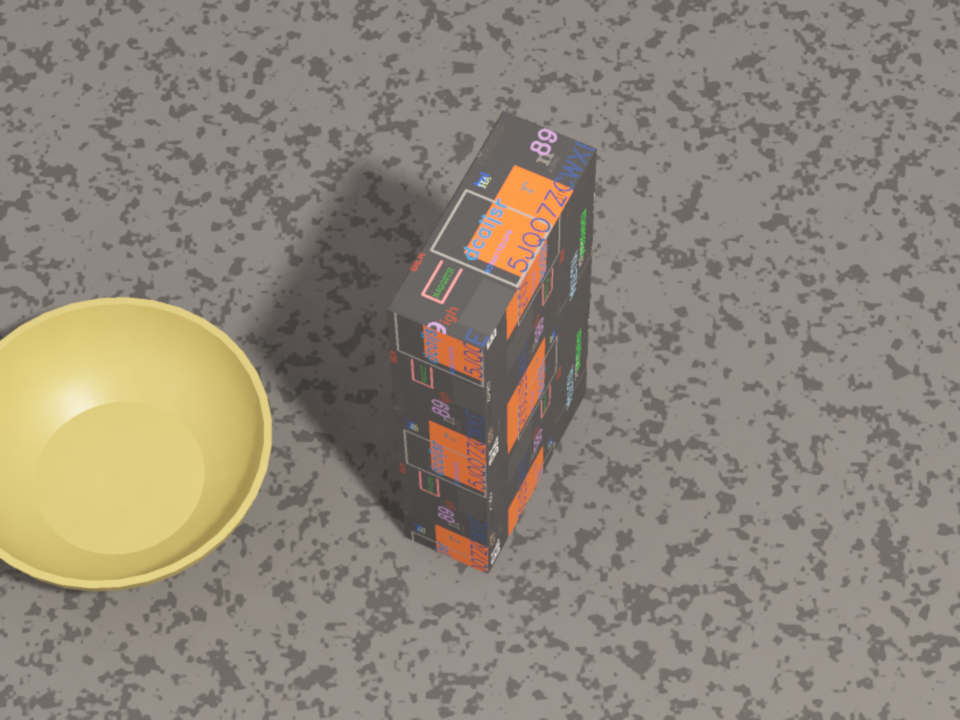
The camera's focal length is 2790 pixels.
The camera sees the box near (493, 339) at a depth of 93 cm.
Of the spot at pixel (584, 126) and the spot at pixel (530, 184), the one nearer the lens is the spot at pixel (530, 184).
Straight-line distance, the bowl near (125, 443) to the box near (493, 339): 23 cm.
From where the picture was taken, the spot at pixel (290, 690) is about 106 cm away.
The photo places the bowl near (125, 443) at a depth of 110 cm.
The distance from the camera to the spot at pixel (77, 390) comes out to 111 cm.
